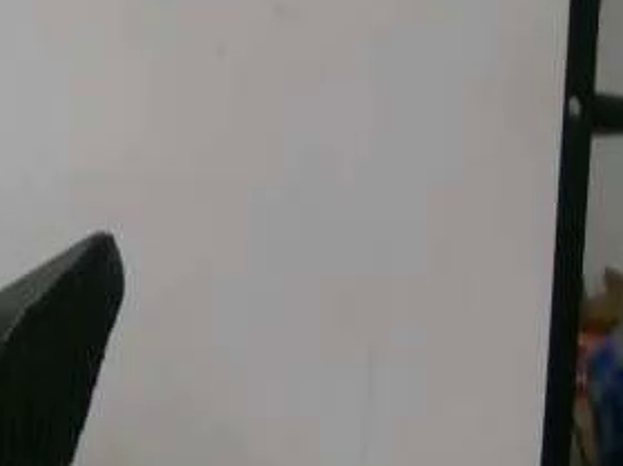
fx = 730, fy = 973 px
**i need the depth for point (400, 460)
Answer in inches.**
That's 18.5 in.

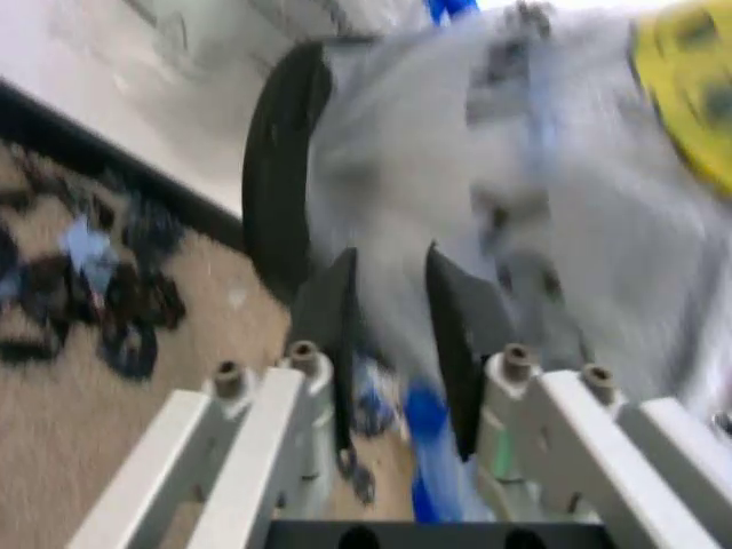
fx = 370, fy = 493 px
**i need the depth for point (140, 299)
Answer in inches.**
That's 16.0 in.

